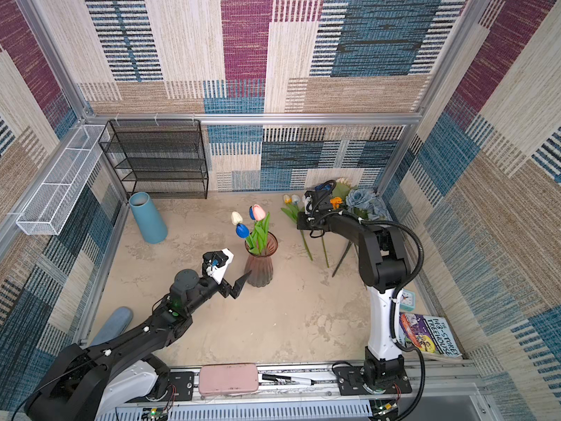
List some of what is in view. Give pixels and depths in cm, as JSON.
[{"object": "teal ceramic vase", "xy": [147, 217], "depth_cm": 92.0}, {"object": "black wire shelf rack", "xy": [158, 158], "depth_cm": 112.5}]
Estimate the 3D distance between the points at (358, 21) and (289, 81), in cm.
24.3
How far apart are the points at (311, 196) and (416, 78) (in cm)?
53.0
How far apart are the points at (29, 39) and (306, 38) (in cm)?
77.5
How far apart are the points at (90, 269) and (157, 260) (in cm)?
24.1
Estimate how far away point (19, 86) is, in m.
0.69
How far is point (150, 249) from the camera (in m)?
1.05
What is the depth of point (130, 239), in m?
1.09
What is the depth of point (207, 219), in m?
1.14
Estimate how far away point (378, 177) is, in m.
1.24
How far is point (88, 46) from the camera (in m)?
0.79
